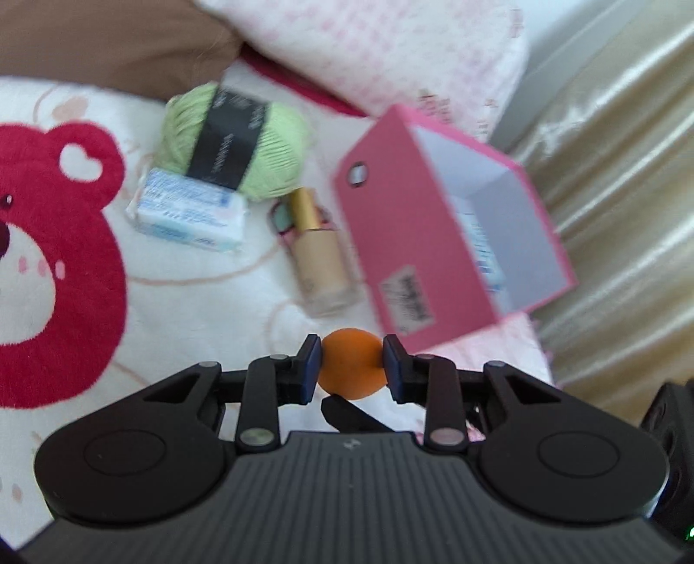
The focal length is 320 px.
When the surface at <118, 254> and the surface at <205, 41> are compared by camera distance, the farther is the surface at <205, 41>.
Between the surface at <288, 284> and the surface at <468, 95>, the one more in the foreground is the surface at <288, 284>.
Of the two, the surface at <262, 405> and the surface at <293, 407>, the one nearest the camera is the surface at <262, 405>.
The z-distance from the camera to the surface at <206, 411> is 74 mm.
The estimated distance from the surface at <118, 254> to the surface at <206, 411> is 158 mm.
